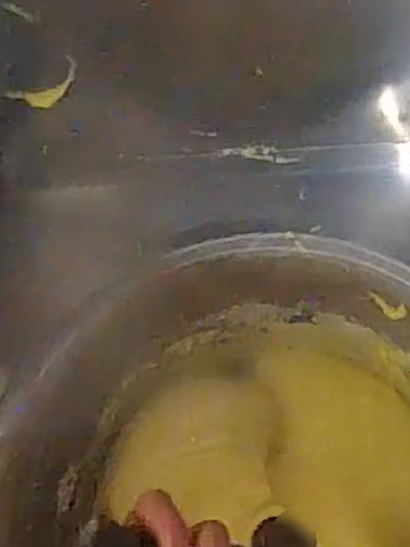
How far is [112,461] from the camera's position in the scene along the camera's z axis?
0.77 m

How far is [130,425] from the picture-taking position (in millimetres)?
791

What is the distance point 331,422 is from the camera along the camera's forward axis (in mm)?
745

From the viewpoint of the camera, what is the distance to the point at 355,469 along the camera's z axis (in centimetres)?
73.2

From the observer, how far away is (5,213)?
843 mm

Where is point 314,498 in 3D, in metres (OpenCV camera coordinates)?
(0.113, 0.227, 0.728)

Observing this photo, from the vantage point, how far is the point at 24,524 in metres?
0.68

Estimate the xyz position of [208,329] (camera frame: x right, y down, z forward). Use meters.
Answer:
(0.007, 0.063, 0.827)

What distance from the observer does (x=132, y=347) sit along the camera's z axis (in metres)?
0.83

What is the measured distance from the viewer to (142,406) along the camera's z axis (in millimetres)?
800

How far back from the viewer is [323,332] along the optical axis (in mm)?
769
